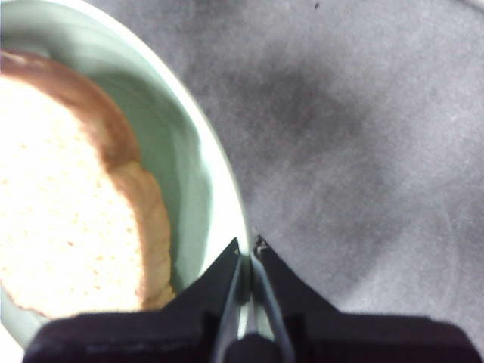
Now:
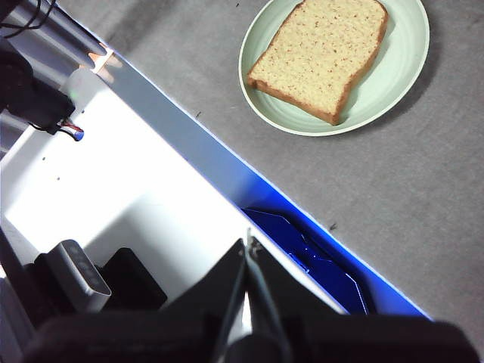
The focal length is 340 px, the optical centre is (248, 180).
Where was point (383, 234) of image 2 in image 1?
out of view
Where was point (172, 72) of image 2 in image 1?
hidden
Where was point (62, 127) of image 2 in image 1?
out of view
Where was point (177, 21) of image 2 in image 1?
hidden
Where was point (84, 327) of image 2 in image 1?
on the gripper
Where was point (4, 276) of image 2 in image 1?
out of view
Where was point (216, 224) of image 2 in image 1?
out of view
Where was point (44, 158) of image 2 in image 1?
out of view
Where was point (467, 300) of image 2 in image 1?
out of view
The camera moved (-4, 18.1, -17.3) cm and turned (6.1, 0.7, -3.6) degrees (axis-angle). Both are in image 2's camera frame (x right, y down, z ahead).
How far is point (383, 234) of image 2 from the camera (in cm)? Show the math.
Match in image 1: out of view, so can't triangulate
Estimated depth ≈ 32.2 cm
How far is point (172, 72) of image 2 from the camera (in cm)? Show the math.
Match in image 1: hidden, so can't triangulate
Estimated depth ≈ 46.7 cm
